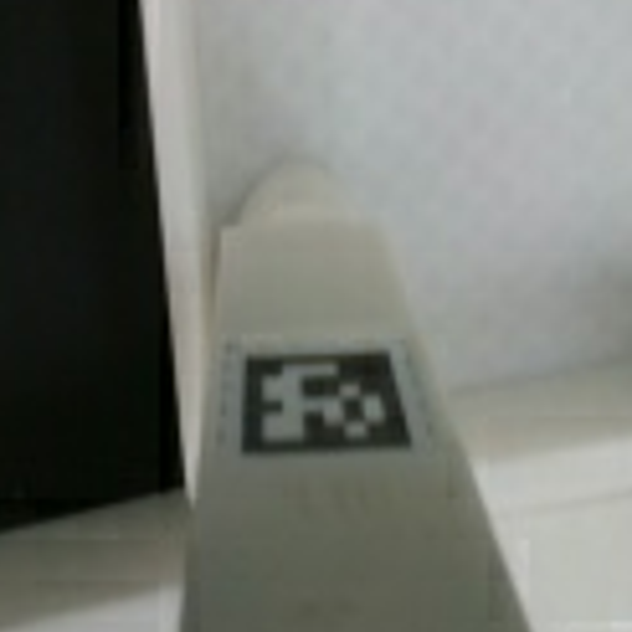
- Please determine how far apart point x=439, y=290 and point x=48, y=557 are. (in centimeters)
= 9.7
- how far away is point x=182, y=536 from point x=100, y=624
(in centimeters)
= 2.2
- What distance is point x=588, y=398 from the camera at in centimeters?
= 18.5
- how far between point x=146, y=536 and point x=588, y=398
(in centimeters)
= 10.2
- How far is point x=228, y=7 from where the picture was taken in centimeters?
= 17.7
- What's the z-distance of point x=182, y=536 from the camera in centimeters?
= 18.3
